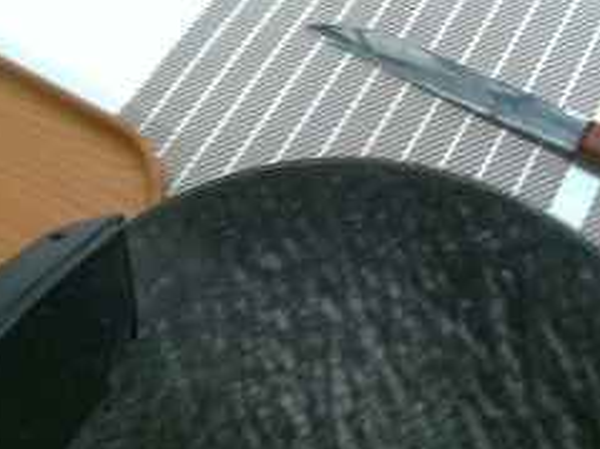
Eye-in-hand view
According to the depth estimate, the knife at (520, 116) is 18 centimeters from the camera.
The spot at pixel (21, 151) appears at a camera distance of 20 centimeters.
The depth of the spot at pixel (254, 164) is 19 centimeters.
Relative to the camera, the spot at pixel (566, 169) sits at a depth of 17 centimeters.
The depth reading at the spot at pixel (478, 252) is 15 centimeters.
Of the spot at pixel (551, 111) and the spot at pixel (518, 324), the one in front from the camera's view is the spot at pixel (518, 324).
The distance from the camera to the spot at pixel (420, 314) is 15 centimeters.
